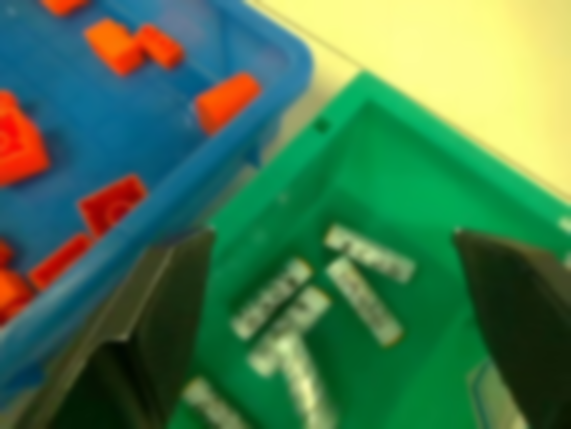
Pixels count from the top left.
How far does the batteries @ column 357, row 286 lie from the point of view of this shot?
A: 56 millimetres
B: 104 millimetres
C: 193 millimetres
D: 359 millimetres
C
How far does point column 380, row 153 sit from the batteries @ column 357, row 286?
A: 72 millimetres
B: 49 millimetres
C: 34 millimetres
A
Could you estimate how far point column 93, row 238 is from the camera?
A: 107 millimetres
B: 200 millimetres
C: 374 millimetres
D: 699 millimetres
B
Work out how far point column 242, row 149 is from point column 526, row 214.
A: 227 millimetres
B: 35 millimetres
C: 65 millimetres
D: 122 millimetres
D
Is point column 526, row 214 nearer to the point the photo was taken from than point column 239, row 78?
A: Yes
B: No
A
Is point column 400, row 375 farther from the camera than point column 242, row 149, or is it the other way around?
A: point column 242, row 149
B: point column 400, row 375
B
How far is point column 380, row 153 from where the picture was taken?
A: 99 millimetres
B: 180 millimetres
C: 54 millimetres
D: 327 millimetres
B
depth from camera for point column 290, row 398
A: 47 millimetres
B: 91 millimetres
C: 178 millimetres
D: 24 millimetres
C
